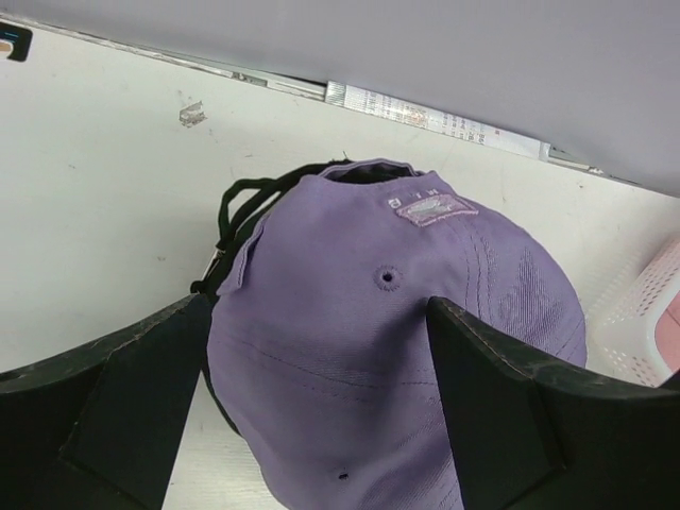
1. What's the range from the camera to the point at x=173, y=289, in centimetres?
39.8 cm.
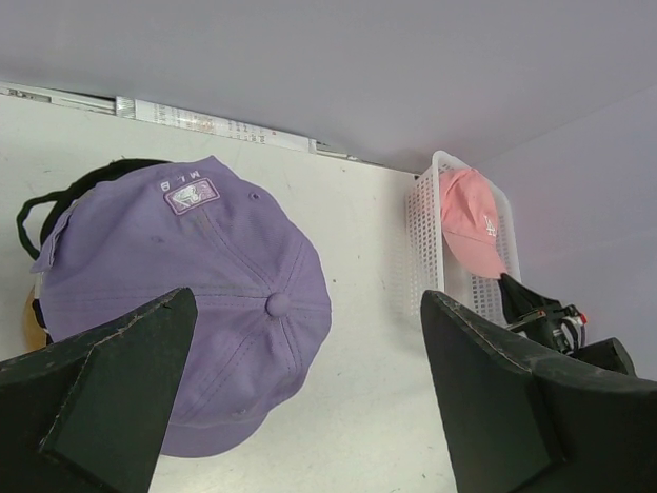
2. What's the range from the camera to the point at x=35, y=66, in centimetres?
44.7 cm.
